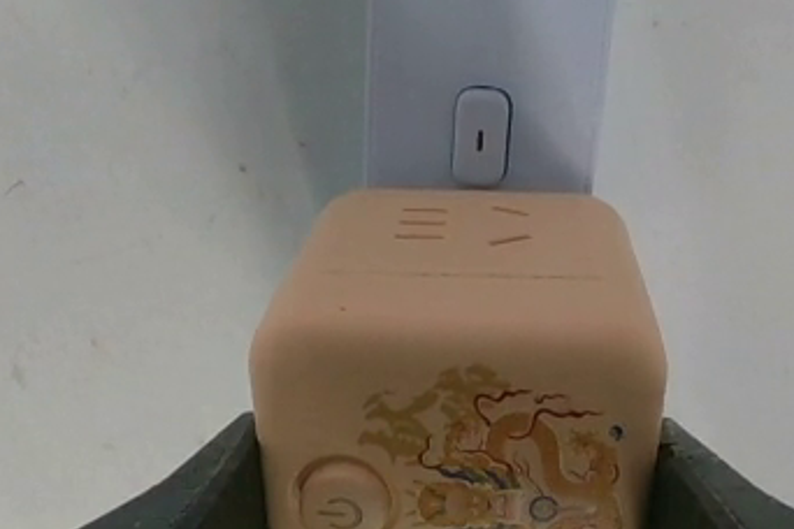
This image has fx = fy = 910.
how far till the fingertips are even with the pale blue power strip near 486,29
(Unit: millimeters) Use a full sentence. The approach-axis offset between the TCP and the pale blue power strip near 486,29 is 79 mm.
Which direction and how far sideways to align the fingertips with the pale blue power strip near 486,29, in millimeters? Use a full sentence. Measured left/right from the fingertips, the pale blue power strip near 486,29 sits 4 mm right.
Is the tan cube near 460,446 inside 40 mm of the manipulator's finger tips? Yes
